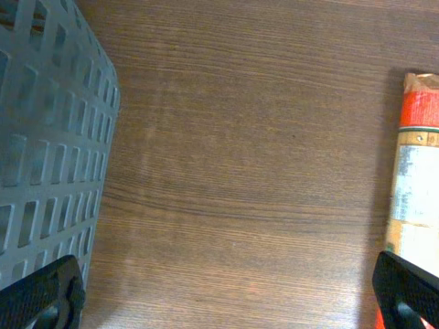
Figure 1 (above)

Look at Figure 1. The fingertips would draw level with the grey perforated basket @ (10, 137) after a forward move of 0.086 m.
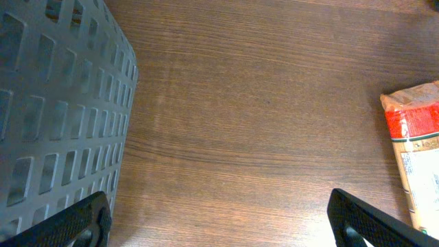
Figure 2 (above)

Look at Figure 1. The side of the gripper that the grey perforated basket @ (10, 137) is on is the left.
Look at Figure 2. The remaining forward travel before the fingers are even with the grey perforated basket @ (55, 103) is 0.085 m.
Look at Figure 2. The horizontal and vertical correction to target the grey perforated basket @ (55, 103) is 0.124 m to the left and 0.013 m up.
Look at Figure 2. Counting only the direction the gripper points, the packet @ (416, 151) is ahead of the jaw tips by 0.186 m.
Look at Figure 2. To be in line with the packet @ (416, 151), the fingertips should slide 0.270 m to the right.
